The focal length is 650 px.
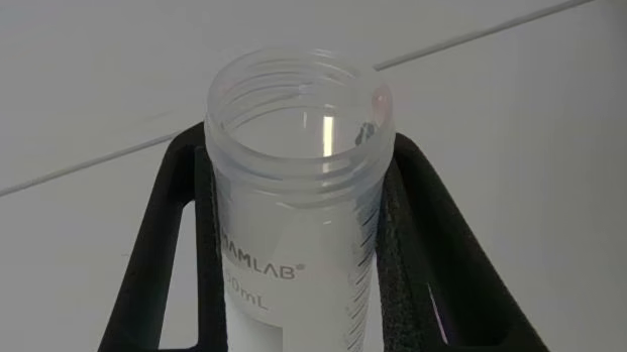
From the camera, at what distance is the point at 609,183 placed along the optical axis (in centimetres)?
36.5

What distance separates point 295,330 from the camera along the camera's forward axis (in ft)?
0.419

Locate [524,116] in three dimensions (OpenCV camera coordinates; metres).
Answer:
(0.120, -0.034, 0.390)

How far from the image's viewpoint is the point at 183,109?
433 mm

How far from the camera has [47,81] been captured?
18.46 inches

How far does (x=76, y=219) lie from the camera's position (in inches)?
16.36

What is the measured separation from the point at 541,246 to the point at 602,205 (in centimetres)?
3.9

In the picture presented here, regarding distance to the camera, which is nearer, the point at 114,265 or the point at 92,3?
the point at 114,265

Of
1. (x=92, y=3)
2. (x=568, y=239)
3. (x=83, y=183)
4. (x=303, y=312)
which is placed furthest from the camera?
(x=92, y=3)

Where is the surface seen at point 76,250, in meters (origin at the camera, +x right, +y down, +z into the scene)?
(-0.153, 0.048, 0.406)

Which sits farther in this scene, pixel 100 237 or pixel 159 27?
pixel 159 27

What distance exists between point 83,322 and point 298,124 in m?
0.301

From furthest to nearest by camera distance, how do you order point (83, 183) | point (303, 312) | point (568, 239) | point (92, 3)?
point (92, 3) > point (83, 183) > point (568, 239) > point (303, 312)

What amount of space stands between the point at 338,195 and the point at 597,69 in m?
0.331

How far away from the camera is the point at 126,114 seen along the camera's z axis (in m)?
0.441

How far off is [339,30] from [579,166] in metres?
0.170

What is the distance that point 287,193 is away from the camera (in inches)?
4.30

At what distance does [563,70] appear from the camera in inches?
15.63

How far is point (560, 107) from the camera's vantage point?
0.388 m

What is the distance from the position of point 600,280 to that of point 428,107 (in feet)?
0.439

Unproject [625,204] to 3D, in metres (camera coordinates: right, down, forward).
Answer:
(0.162, 0.015, 0.359)

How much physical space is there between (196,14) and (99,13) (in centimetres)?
8.3

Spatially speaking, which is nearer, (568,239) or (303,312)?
(303,312)
